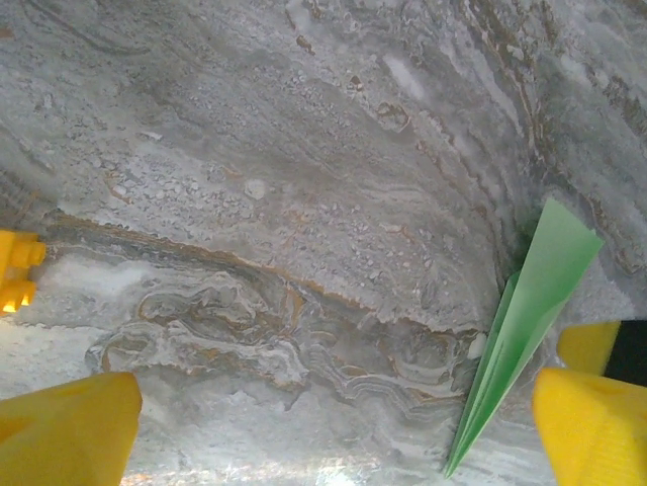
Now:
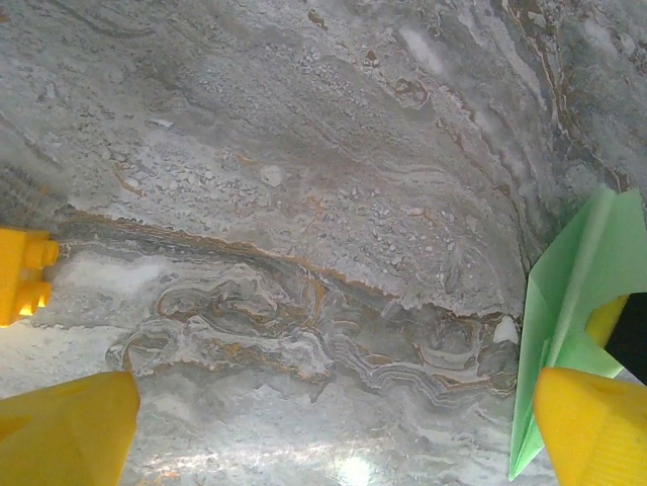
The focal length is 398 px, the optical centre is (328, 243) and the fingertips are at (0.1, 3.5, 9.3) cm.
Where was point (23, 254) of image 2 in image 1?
[10, 253]
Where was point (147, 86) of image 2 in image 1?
[139, 100]
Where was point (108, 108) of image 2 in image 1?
[102, 120]
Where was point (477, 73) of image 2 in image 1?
[457, 100]
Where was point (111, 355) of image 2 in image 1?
[91, 356]
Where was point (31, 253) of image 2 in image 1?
[18, 253]
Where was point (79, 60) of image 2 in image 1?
[76, 74]
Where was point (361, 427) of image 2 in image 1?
[334, 437]
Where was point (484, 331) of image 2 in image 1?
[458, 347]
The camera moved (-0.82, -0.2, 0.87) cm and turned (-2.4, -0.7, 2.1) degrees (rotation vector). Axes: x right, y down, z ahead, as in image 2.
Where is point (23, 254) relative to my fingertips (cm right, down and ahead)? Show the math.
In image 1: (10, 253)
Lens distortion: small
Without the rotation = (10, 253) rotated by (2.4, 0.7, -2.1) degrees = (18, 248)
Parallax in y = 248 - 254 = -6 px, too small to triangulate
Estimated depth ≈ 13.0 cm
Right of the camera = (x - centre x) · depth / focal length = (23 - 328) · 13.0 / 398 = -10.0 cm
Down from the camera = (y - centre y) · depth / focal length = (254 - 243) · 13.0 / 398 = 0.4 cm
From the fingertips = (right, down, depth) - fingertips = (-10.0, 0.4, 13.0) - (0.1, 3.5, 9.3) = (-10.1, -3.1, 3.7) cm
Is that point where the fingertips would close? no
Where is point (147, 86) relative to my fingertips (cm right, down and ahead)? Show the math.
In image 1: (139, 100)
Lens distortion: small
Without the rotation = (139, 100) rotated by (2.4, 0.7, -2.1) degrees = (137, 89)
Parallax in x = 137 - 147 = -10 px
Pixels from centre = 137 - 328 = -191 px
Depth = (focal length · move right - pixels from centre · move ahead) / parallax = (398 · (-0.82) - (-191) · 0.87) / (-10) = (-326.36 - (-166.17)) / (-10) = -160.19 / (-10) = 16.0 cm
Right of the camera ≈ -7.4 cm
Down from the camera ≈ -6.4 cm
From the fingertips = (right, down, depth) - fingertips = (-7.4, -6.4, 16.0) - (0.1, 3.5, 9.3) = (-7.5, -9.9, 6.7) cm
Is that point where the fingertips would close? no
